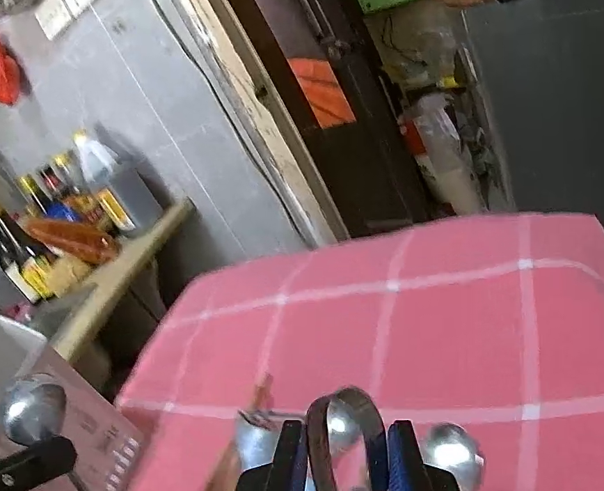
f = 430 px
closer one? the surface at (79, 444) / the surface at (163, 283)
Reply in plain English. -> Checking the surface at (79, 444) against the surface at (163, 283), the one with less depth is the surface at (79, 444).
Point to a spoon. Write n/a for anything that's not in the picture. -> (32, 410)
